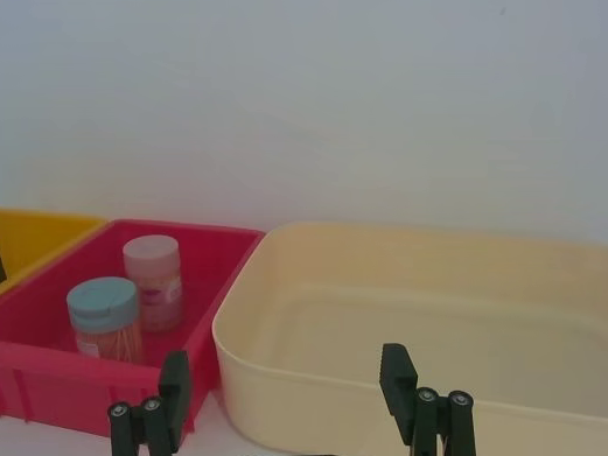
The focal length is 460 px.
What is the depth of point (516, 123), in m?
0.442
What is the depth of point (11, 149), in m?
0.583
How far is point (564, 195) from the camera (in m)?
0.460
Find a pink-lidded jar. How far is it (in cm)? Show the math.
Position in the image: (151, 257)
Endpoints: (148, 235), (160, 330)
Span in the image = √((160 − 148)² + (330 − 235)²) = 96 px
Real span ≈ 8.9 cm
Distance from the camera = focal length × real span / span in the image = 460 × 8.9 / 96 = 42.6 cm
